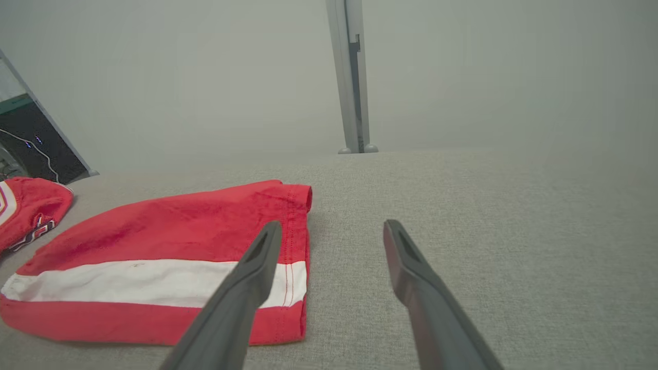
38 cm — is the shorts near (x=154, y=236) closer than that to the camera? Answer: Yes
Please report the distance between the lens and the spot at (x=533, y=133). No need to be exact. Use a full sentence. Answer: The camera is separated from the spot at (x=533, y=133) by 62 cm.
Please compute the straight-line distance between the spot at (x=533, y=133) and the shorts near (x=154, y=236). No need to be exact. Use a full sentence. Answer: Between the spot at (x=533, y=133) and the shorts near (x=154, y=236), the distance is 80 cm.
